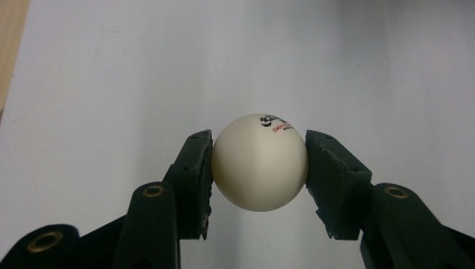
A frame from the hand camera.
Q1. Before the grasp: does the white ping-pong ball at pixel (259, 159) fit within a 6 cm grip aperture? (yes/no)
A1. Yes.

